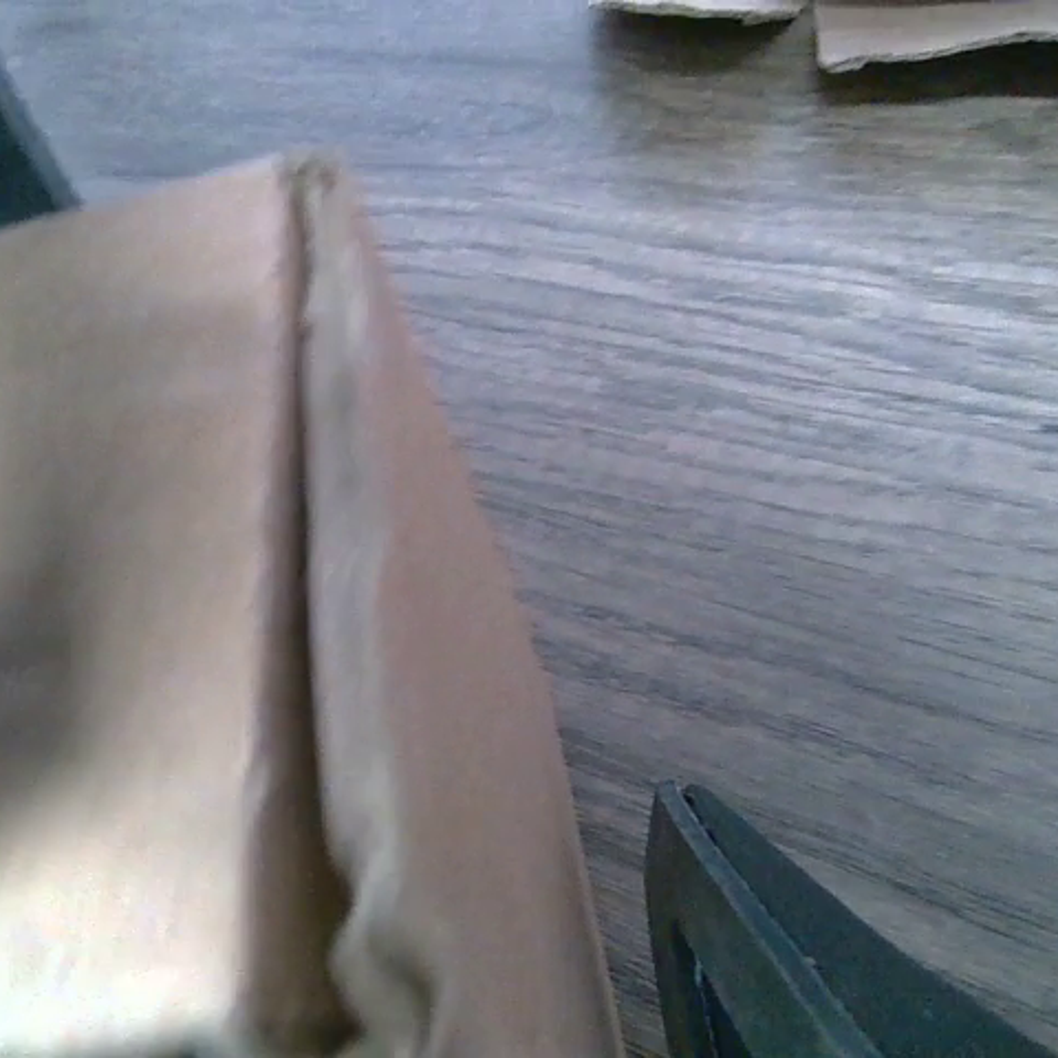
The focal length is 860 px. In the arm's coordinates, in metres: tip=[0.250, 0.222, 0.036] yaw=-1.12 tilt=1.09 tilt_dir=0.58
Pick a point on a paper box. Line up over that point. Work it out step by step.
Paper box: at (124, 452)
Going straight down, the gripper lands at: (519, 897)
Offset right in the picture ~ -0.006 m
Offset up in the picture ~ 0.004 m
Picture right, in the arm's axes = (cos(yaw), sin(yaw)) = (cos(-1.12), sin(-1.12)) = (0.436, -0.900)
Picture up, in the arm's axes = (-sin(yaw), cos(yaw)) = (0.900, 0.436)
Move = offset right * picture right + offset up * picture up = -0.006 * (0.436, -0.900) + 0.004 * (0.900, 0.436) = (0.001, 0.007) m
New position = tip + move = (0.250, 0.222) + (0.001, 0.007) = (0.251, 0.229) m
Length of the move = sqrt(0.001**2 + 0.007**2) = 0.007 m
Lined up before the move (within 0.02 m)? 0.007 < 0.02, so yes
